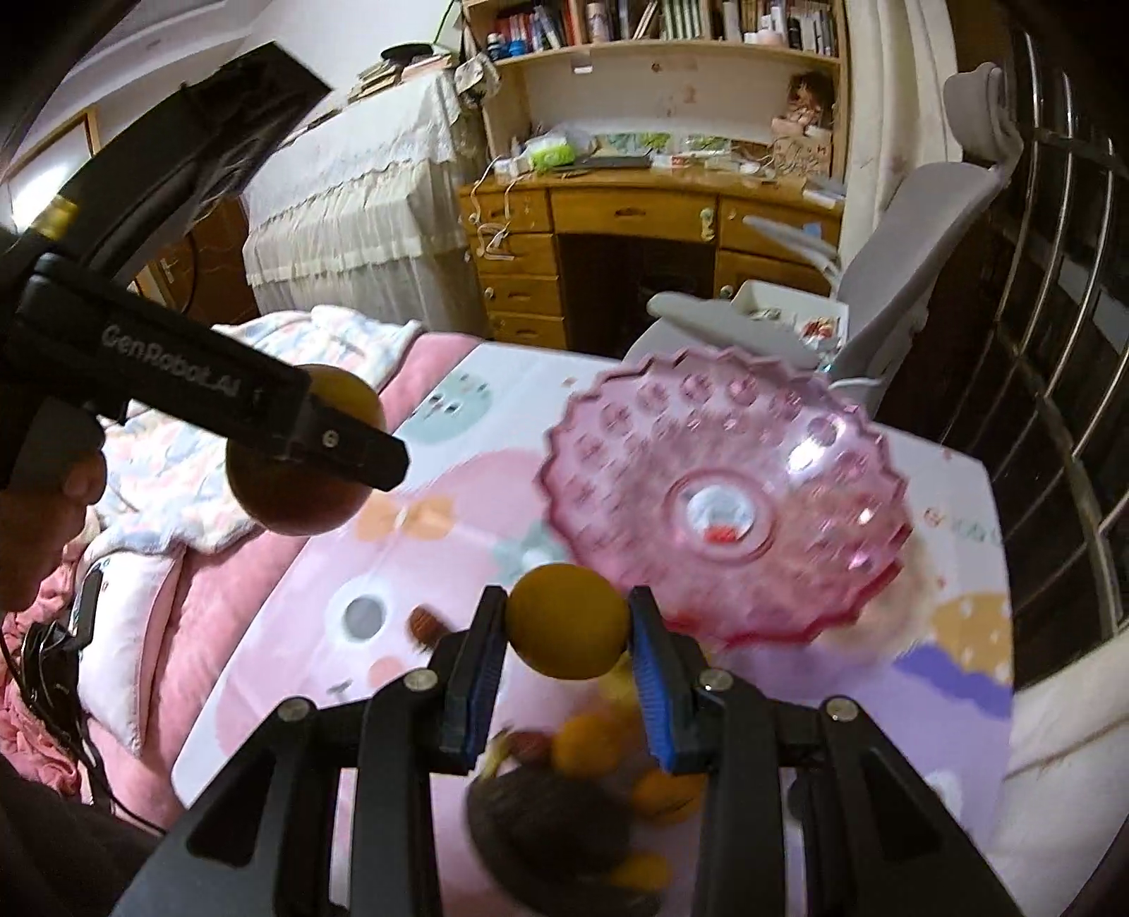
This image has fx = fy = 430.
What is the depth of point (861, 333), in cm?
44.2
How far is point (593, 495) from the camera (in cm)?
31.7
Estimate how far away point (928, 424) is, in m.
0.714
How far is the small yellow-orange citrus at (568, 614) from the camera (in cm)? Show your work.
Actual size ≈ 3.2 cm
Endpoints: (568, 563), (568, 681)
Size in the image = 681 - 563 = 118 px
Depth = focal length × actual size / size in the image = 430 × 3.2 / 118 = 11.7 cm
